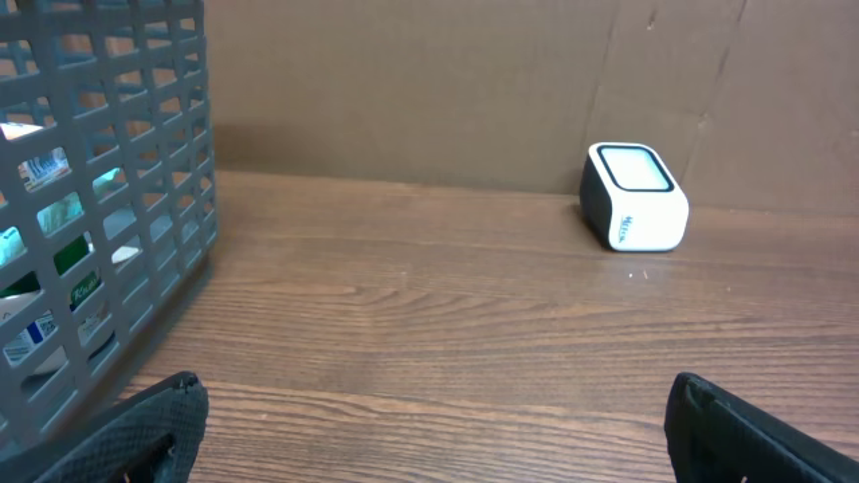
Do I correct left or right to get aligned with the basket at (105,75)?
Left.
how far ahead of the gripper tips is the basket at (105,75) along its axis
6.7 in.
